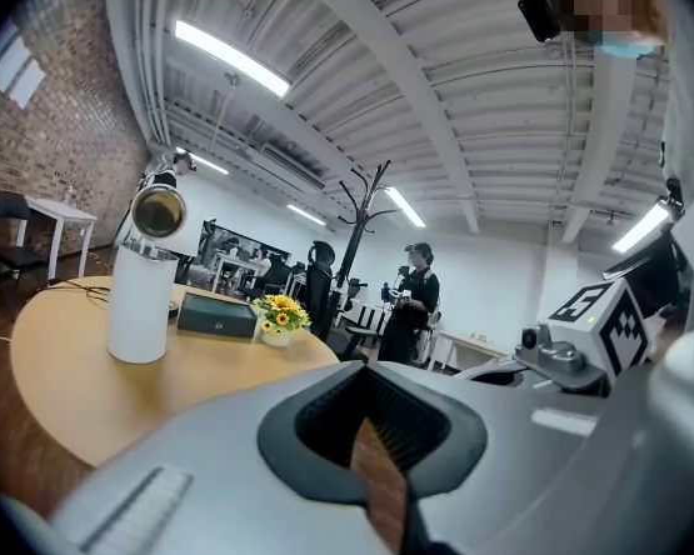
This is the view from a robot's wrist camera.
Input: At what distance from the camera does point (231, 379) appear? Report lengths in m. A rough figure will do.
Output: about 0.4 metres
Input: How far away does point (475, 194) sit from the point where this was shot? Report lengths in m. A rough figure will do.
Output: about 2.5 metres
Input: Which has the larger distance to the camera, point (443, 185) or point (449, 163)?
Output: point (443, 185)
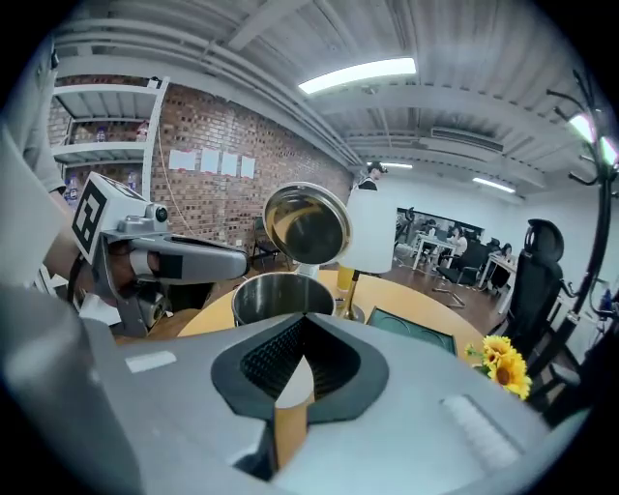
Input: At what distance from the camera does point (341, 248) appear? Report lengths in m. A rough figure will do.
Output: about 0.2 metres
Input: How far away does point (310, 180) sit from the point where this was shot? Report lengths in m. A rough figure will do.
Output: about 3.2 metres
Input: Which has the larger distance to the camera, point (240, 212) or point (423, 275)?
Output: point (423, 275)
